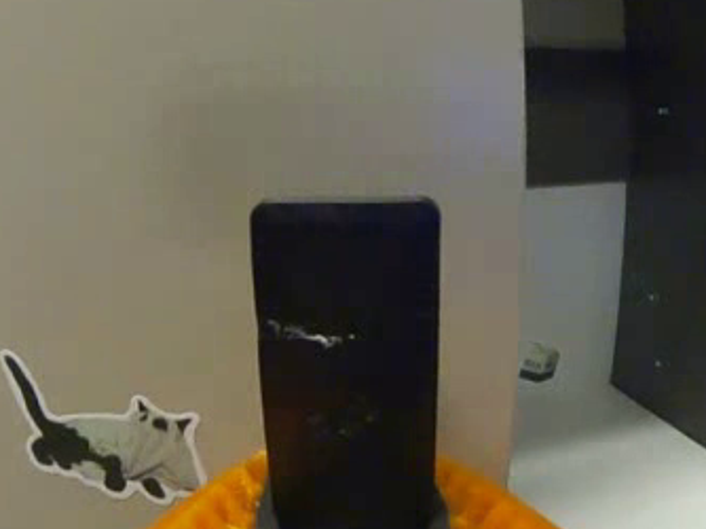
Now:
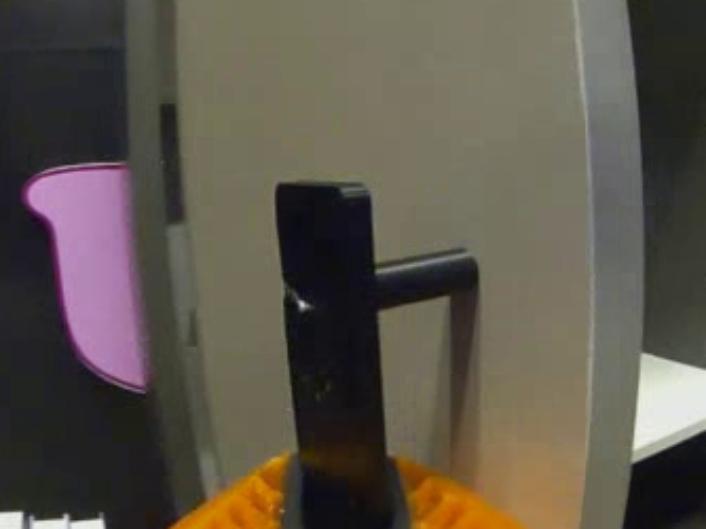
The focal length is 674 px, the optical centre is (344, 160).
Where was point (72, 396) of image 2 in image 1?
out of view
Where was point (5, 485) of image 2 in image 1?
out of view
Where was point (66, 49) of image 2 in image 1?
out of view
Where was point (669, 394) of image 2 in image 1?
[680, 517]
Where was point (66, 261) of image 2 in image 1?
out of view
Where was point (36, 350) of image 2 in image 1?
out of view
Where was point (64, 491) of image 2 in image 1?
out of view
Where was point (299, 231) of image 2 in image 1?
on the gripper
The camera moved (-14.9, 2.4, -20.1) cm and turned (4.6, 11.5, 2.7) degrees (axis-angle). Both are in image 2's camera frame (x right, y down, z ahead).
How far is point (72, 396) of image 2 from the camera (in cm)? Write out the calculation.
In image 1: out of view, so can't triangulate
Estimated depth ≈ 67.3 cm
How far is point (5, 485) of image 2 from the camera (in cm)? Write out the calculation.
In image 1: out of view, so can't triangulate
Estimated depth ≈ 62.9 cm
